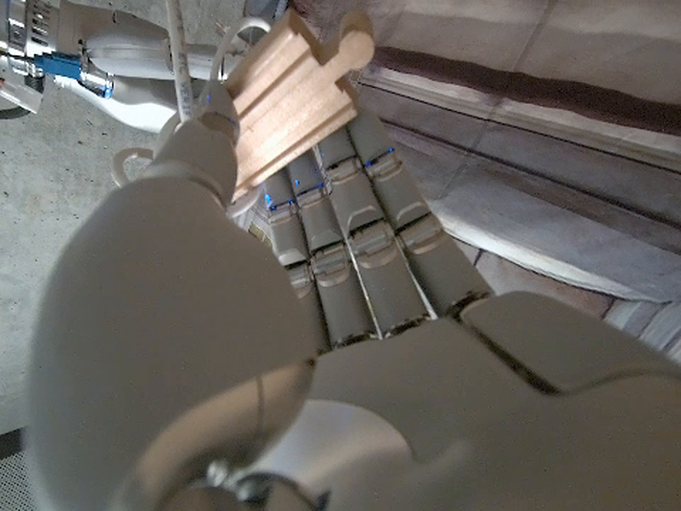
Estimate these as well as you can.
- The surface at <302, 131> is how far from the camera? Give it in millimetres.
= 129
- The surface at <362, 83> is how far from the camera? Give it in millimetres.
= 686
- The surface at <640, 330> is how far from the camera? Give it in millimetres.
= 440
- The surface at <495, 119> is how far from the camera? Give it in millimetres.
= 533
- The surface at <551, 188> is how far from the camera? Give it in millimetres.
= 478
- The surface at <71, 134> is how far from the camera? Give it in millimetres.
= 659
